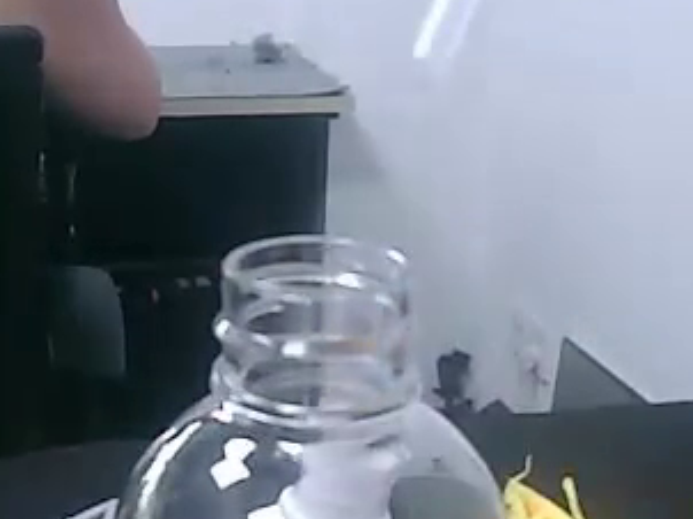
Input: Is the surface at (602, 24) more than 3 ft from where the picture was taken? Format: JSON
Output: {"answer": true}
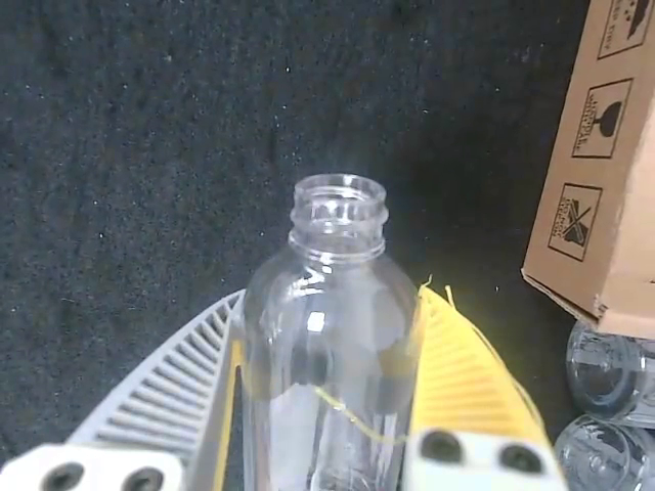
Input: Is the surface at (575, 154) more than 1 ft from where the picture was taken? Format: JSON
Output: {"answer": false}
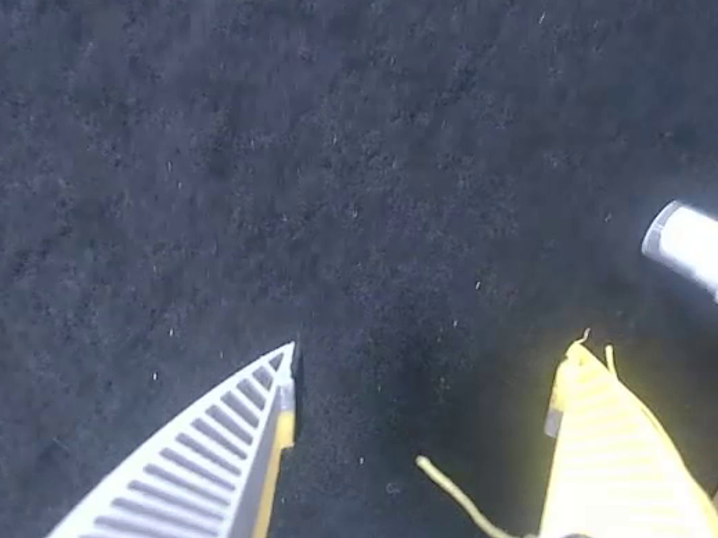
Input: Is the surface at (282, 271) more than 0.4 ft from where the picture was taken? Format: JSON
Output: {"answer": true}
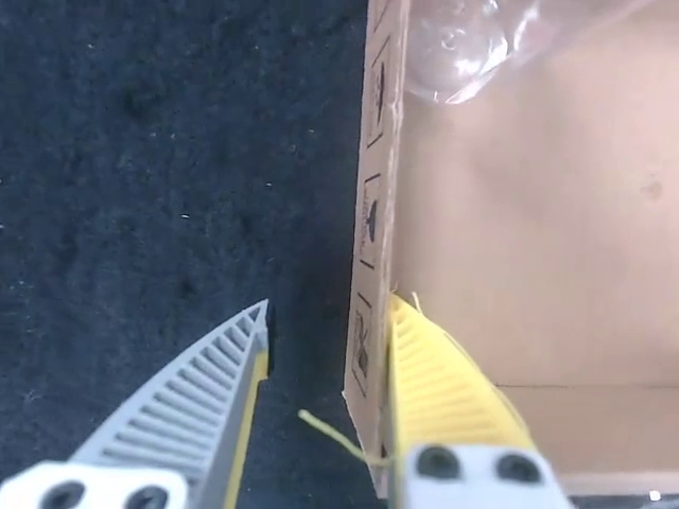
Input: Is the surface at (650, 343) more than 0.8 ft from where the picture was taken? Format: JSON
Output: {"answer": false}
